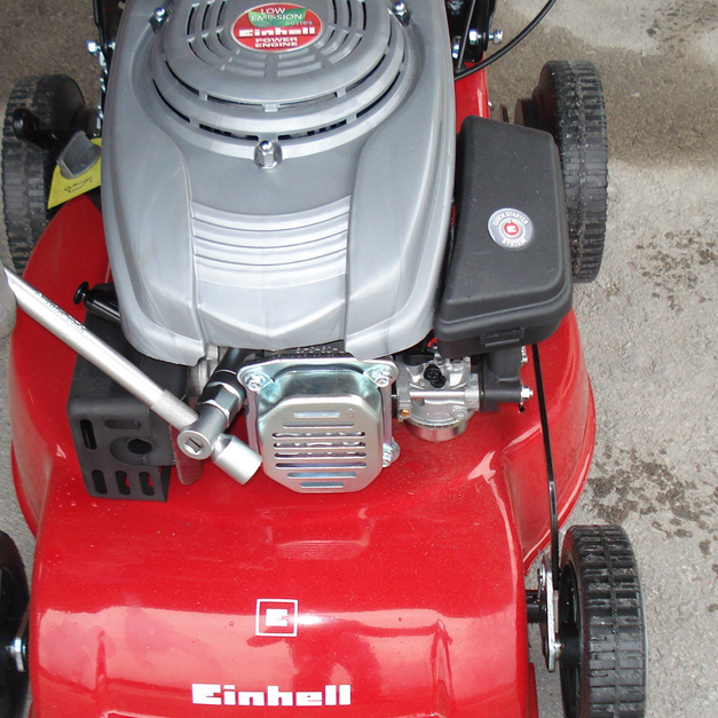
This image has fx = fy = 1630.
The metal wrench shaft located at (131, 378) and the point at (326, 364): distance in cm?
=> 13.6 centimetres
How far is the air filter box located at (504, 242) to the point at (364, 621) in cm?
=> 28.7 centimetres
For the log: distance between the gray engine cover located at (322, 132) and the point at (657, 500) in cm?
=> 55.1 centimetres
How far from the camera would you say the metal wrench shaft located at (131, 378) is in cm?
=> 109.3 centimetres
